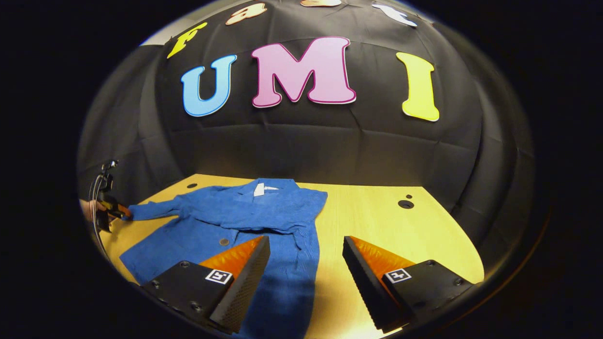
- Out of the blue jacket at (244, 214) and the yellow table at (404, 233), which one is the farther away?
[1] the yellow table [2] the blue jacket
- 2
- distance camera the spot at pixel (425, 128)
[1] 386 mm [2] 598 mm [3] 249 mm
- 1
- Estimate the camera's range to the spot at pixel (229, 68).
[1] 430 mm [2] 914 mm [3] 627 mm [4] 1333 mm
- 1
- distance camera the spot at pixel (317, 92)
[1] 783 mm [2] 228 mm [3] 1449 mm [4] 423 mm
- 4
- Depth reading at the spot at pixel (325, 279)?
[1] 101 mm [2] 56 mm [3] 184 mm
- 3
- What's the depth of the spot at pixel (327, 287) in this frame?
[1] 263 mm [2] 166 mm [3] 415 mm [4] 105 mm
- 2
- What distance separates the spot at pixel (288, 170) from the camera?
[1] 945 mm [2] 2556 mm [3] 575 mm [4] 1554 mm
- 3
